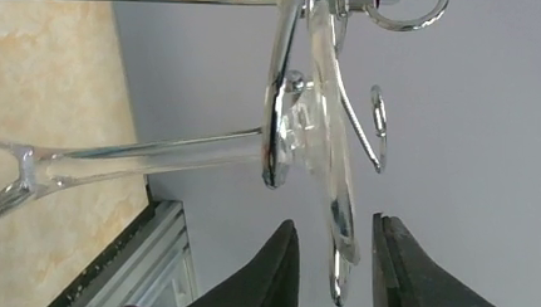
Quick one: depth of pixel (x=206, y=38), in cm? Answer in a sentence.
In camera coordinates, pixel (x=206, y=38) has a depth of 67.2 cm.
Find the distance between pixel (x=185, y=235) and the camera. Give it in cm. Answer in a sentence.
Pixel (x=185, y=235) lies at roughly 82.8 cm from the camera.
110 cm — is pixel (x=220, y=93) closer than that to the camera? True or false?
true
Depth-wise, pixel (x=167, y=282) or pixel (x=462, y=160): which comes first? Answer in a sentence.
Of pixel (x=167, y=282) and pixel (x=462, y=160), the one in front from the camera's view is pixel (x=462, y=160).
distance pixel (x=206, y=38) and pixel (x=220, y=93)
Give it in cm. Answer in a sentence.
In the real scene, pixel (x=206, y=38) and pixel (x=220, y=93) are separated by 7.0 cm, point to point.
